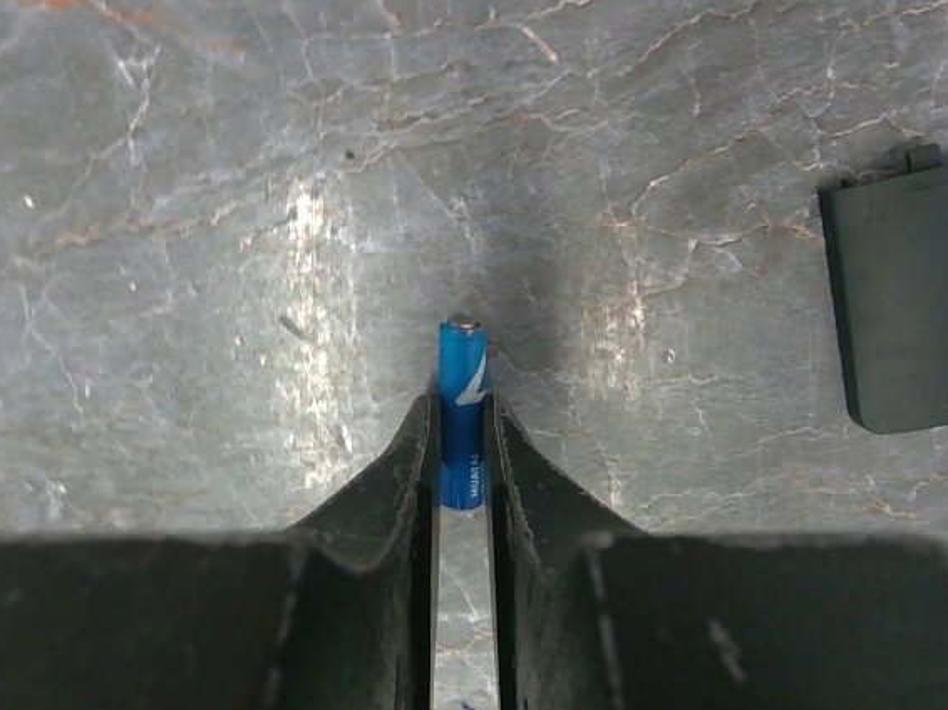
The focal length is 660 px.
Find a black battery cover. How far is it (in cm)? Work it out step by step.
Location: (918, 292)
Opposite edges: (913, 150), (920, 429)
Apparent span = sqrt((920 - 913)^2 + (429 - 150)^2) = 279 px
True span ≈ 6.0 cm
Depth = focal length * true span / apparent span = 660 * 6.0 / 279 = 14.2 cm
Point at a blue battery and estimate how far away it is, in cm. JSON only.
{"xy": [463, 364], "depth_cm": 14.1}
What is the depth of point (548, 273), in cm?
14.5
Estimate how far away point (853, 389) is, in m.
0.145
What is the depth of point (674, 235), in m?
0.142
